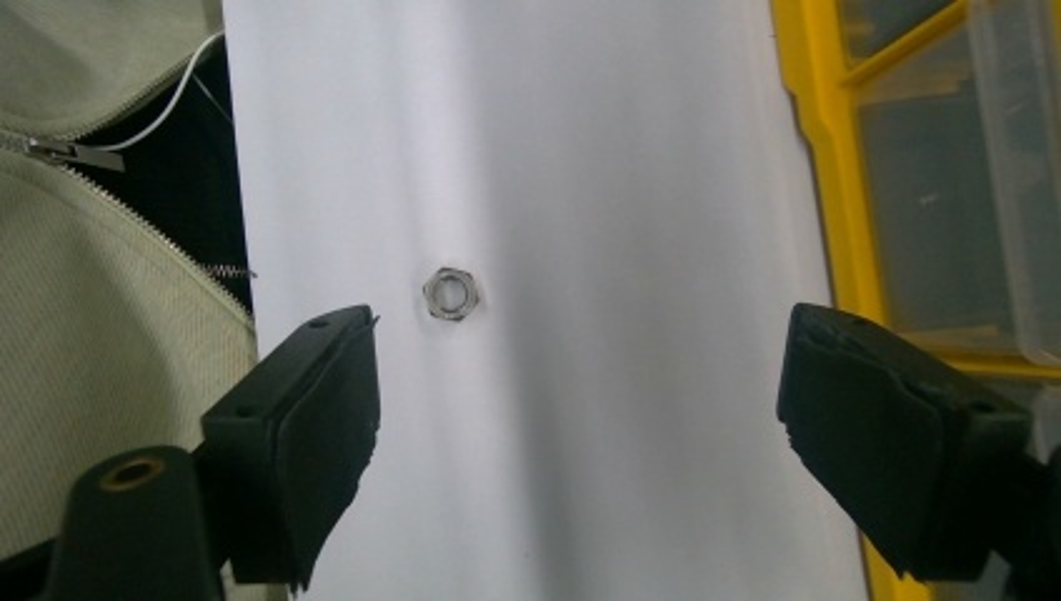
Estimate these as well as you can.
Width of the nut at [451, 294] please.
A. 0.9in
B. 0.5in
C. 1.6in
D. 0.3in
A.
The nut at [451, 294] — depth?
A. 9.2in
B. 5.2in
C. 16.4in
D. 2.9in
A.
